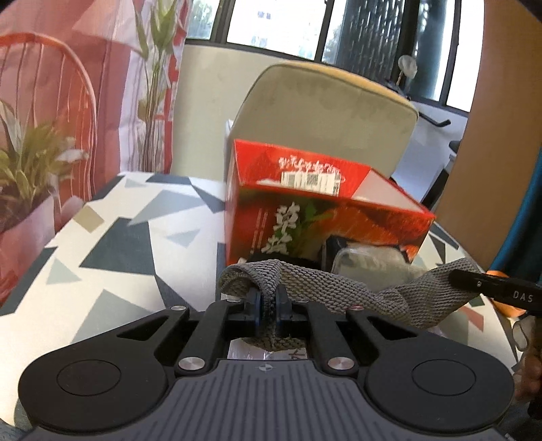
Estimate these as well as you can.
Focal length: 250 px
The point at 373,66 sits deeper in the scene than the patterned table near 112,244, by 1357 millimetres.
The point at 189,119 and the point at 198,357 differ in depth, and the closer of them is the point at 198,357.
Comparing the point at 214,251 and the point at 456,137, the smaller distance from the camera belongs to the point at 214,251.
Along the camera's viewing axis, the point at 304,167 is 504 millimetres out.
